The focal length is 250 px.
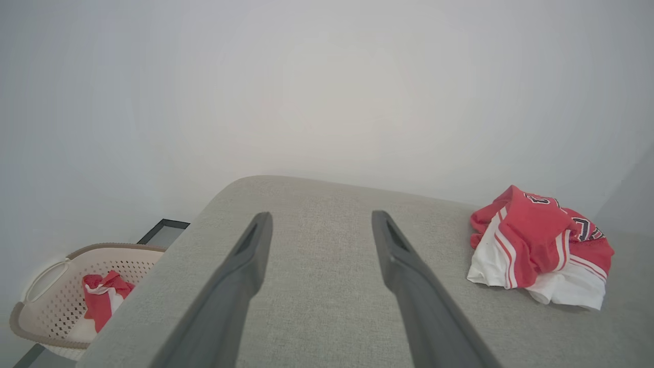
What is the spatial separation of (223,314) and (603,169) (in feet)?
3.050

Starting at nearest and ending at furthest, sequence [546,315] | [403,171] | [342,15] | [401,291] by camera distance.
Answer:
[401,291], [546,315], [342,15], [403,171]

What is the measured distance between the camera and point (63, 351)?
1.355 ft

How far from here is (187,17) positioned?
51.4 centimetres

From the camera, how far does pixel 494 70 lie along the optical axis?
519 millimetres

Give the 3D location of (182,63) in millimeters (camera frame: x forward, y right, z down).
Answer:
(560, -324, -258)

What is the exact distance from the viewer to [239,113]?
604mm

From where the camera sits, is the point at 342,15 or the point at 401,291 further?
the point at 342,15

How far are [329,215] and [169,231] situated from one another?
679 millimetres

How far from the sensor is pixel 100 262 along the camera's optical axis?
0.578 metres

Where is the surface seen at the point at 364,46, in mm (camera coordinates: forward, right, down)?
(509, 80, -267)

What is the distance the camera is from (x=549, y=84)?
0.526 m

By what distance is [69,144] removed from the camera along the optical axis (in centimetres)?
50.8

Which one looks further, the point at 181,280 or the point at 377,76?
the point at 377,76

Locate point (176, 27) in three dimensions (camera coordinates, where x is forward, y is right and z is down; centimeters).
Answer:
(52.5, -31.9, -32.0)

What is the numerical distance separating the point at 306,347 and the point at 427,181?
0.520m

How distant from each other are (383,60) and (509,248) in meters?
0.411

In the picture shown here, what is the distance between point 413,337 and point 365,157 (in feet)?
1.895

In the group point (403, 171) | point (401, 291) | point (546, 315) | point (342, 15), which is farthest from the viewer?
point (403, 171)

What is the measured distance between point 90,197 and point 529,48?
1.025 metres

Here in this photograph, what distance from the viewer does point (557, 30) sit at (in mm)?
477

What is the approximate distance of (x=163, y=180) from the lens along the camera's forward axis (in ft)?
2.424
